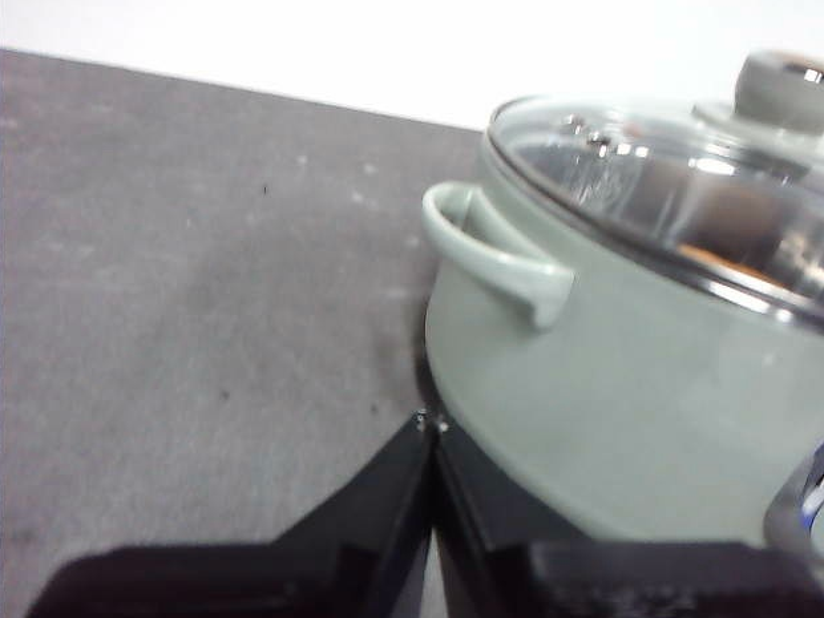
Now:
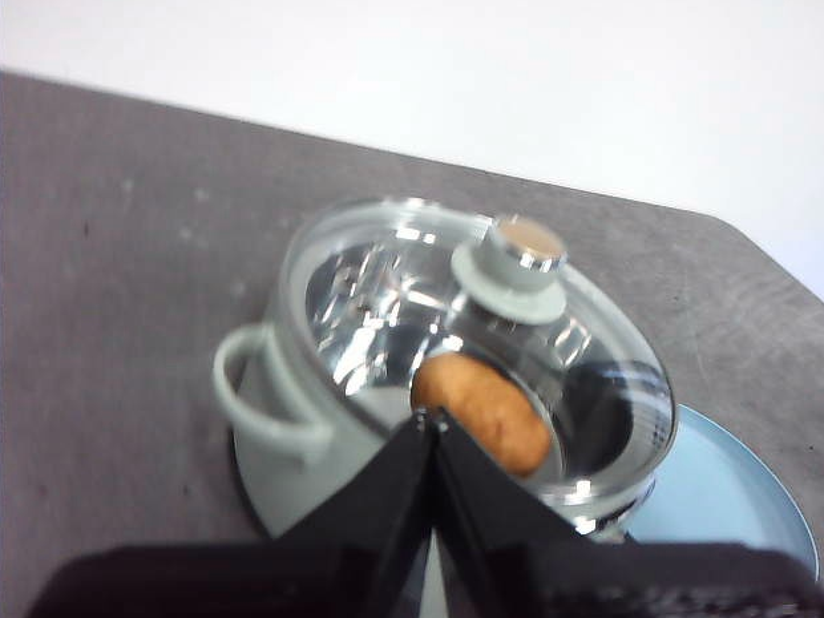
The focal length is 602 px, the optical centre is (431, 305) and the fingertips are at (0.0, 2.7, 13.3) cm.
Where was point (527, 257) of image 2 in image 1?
[812, 72]
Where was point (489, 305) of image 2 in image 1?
[757, 145]
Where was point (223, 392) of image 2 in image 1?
[437, 222]
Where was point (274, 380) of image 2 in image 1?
[491, 230]
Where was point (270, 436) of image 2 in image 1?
[501, 263]
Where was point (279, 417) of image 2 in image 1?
[508, 251]
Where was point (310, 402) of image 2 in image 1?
[542, 243]
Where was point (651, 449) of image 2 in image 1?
out of view
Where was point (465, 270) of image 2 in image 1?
[717, 114]
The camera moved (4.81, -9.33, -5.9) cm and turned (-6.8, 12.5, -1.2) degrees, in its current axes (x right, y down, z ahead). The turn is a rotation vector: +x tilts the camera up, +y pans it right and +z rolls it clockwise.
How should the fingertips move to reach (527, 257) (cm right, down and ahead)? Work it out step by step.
Same point in image 1: (812, 72)
Lens distortion: small
Corrected for the turn = (812, 72) rotated by (6.8, -12.5, 1.2) degrees = (667, 22)
Shift in y = 22 - 257 = -235 px
Pixels from centre = 22 - 305 = -283 px
Depth = (focal length * move down - pixels from centre * move ahead) / shift = (602 * (-9.33) - (-283) * (-5.9)) / (-235) = (-5616.66 - 1669.7) / (-235) = -7286.36 / (-235) = 31.0 cm
Right of the camera = (x - centre x) * depth / focal length = (527 - 431) * 31.0 / 602 = 4.9 cm
Down from the camera = (y - centre y) * depth / focal length = (257 - 305) * 31.0 / 602 = -2.5 cm
Offset = (right, down, depth) - fingertips = (4.9, -2.5, 31.0) - (0.0, 2.7, 13.3) = (4.9, -5.2, 17.7) cm
Between the fingers? no
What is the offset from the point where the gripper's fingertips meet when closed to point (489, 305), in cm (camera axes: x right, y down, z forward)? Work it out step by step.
Same point in image 1: (757, 145)
Lens distortion: small
Corrected for the turn = (757, 145) rotated by (6.8, -12.5, 1.2) degrees = (615, 89)
Shift in y = 89 - 305 = -216 px
Pixels from centre = 89 - 305 = -216 px
Depth = (focal length * move down - pixels from centre * move ahead) / shift = (602 * (-9.33) - (-216) * (-5.9)) / (-216) = (-5616.66 - 1274.4) / (-216) = -6891.06 / (-216) = 31.9 cm
Right of the camera = (x - centre x) * depth / focal length = (489 - 431) * 31.9 / 602 = 3.1 cm
Down from the camera = (y - centre y) * depth / focal length = (305 - 305) * 31.9 / 602 = 0.0 cm
Offset = (right, down, depth) - fingertips = (3.1, 0.0, 31.9) - (0.0, 2.7, 13.3) = (3.1, -2.7, 18.6) cm
Between the fingers? no
